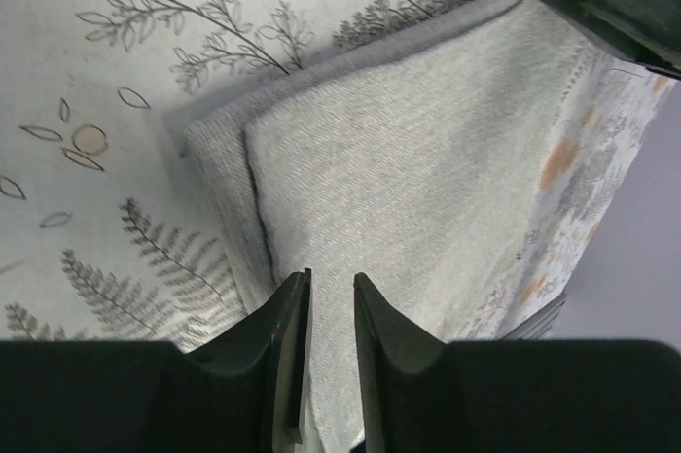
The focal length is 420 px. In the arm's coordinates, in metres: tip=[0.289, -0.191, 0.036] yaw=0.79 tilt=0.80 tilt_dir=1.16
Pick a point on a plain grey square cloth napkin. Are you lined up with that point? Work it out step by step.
Plain grey square cloth napkin: at (398, 154)
Going straight down, the gripper lands at: (296, 252)
Error right in the picture ≈ 0.057 m
Error up in the picture ≈ 0.024 m
Picture right, in the arm's axes = (cos(yaw), sin(yaw)) = (cos(0.79), sin(0.79)) = (0.704, 0.710)
Picture up, in the arm's axes = (-sin(yaw), cos(yaw)) = (-0.710, 0.704)
Move = error right · picture right + error up · picture up = 0.057 · (0.704, 0.710) + 0.024 · (-0.710, 0.704) = (0.023, 0.057) m
Goal = tip + move = (0.289, -0.191) + (0.023, 0.057) = (0.312, -0.134) m
Distance to move = √(0.023² + 0.057²) = 0.061 m
Lined up (within 0.02 m)? 0.061 ≥ 0.02, so no
